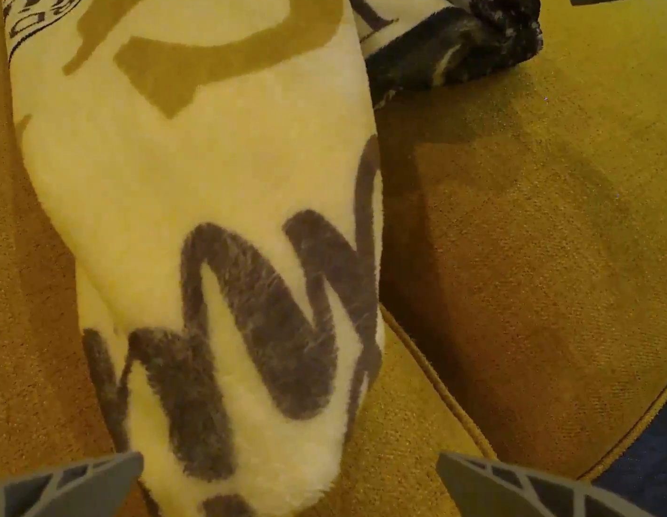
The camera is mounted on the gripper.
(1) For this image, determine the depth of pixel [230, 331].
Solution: About 11.9 centimetres.
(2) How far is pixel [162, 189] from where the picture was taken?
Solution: It's about 13.8 centimetres away.
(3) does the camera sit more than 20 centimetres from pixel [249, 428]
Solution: No
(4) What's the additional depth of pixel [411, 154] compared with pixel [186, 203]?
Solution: That's about 14.3 centimetres.
